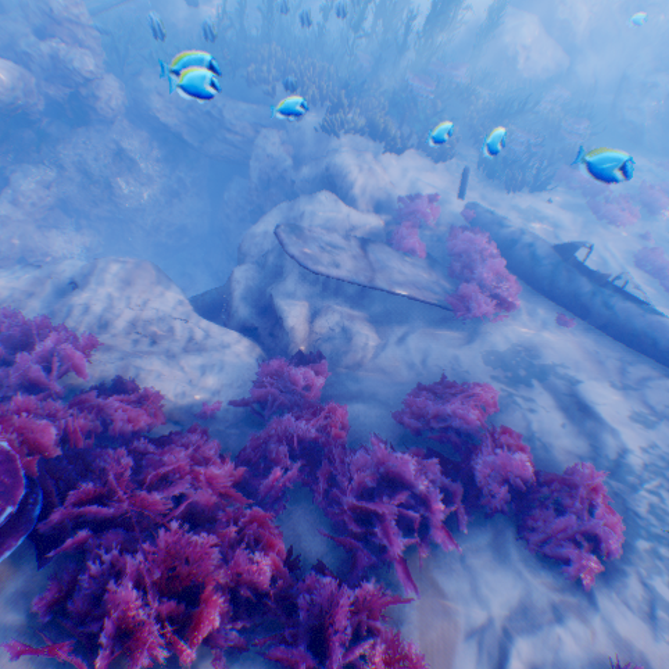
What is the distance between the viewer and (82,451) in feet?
14.6

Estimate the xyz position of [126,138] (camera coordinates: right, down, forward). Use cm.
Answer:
(-658, -622, 1368)

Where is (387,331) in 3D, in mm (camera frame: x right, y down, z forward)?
(1071, -82, 9092)

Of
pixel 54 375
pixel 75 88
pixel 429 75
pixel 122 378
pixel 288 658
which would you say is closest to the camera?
pixel 288 658

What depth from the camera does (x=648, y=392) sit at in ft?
24.5

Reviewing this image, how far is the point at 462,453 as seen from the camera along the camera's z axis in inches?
235

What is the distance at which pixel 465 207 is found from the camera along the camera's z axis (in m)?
12.6

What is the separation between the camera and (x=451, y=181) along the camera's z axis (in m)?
13.9

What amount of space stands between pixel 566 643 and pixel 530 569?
648 millimetres

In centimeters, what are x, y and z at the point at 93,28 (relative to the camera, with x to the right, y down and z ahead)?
(-707, -897, 1258)

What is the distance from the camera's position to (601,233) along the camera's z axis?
13823 millimetres

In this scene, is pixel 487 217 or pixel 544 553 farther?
pixel 487 217

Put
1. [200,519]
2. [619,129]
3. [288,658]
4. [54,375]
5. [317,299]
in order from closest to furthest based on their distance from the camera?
[288,658] < [200,519] < [54,375] < [317,299] < [619,129]

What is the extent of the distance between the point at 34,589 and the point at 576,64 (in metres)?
24.8

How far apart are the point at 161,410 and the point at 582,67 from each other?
22.4 metres

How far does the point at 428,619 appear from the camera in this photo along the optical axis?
4.32 metres

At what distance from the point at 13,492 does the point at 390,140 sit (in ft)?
41.6

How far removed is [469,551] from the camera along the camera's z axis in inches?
194

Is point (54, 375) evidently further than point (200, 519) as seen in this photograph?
Yes

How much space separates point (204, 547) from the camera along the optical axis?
12.4ft

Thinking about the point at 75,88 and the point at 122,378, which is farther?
the point at 75,88

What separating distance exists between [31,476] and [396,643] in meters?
3.62

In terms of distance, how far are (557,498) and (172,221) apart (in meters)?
14.1
